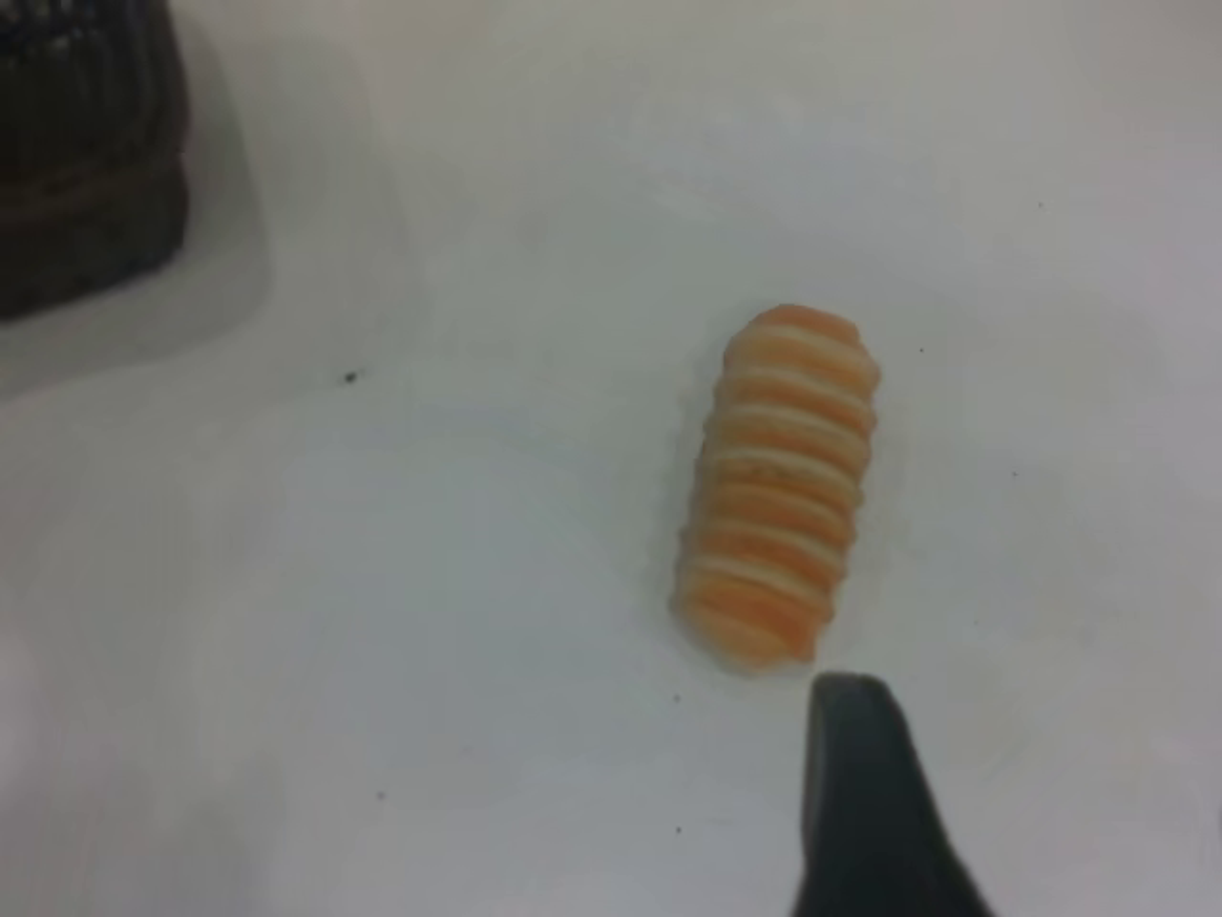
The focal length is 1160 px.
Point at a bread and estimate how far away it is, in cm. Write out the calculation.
Pixel: (770, 535)
Opposite edges: (697, 471), (860, 502)
Size in pixels = sqrt((860 - 697)^2 + (502 - 471)^2) = 166 px
True size: about 6.2 cm
Depth = focal length * true size / size in pixels = 1160 * 6.2 / 166 = 43.3 cm
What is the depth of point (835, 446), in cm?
43.6
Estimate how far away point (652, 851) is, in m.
0.41
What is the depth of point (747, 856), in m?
0.41
